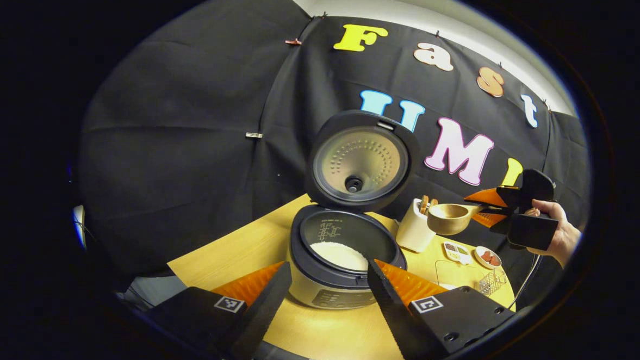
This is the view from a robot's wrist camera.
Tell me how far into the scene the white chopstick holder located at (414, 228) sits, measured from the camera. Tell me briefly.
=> Roughly 52.0 centimetres.
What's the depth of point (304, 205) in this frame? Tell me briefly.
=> I'd estimate 73.3 centimetres.
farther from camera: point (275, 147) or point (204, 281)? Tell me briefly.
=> Point (275, 147) is farther.
